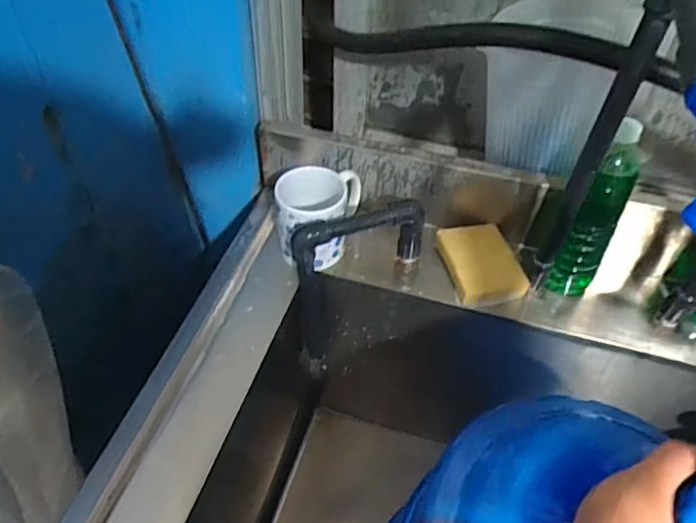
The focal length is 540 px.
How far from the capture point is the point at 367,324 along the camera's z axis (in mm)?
699

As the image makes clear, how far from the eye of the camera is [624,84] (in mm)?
433

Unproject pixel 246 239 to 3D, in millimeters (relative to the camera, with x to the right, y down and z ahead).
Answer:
(-124, -27, 667)

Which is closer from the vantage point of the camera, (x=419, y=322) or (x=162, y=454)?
(x=162, y=454)

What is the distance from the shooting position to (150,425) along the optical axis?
512mm

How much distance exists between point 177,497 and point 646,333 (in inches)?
20.89

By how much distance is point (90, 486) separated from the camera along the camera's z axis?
1.540ft

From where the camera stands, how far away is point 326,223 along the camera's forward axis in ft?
1.874

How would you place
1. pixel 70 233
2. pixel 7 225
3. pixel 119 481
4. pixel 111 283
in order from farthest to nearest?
1. pixel 111 283
2. pixel 70 233
3. pixel 7 225
4. pixel 119 481

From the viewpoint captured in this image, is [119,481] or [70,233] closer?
[119,481]

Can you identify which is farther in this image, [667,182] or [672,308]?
[667,182]

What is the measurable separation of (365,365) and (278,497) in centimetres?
24.0

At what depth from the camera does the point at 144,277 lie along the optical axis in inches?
30.12

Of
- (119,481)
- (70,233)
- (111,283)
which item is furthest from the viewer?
(111,283)

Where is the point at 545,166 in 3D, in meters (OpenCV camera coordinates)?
(0.221, -0.107, 0.612)

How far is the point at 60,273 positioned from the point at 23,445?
0.596ft

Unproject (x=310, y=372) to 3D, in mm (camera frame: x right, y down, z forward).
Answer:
(-57, 168, 824)

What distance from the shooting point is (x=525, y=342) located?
66.1 centimetres

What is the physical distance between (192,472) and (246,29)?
478 millimetres

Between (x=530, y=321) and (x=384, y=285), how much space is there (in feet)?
0.587

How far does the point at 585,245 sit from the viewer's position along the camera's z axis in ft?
1.930

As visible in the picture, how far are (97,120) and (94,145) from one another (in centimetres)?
2.9

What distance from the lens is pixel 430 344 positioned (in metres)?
0.689
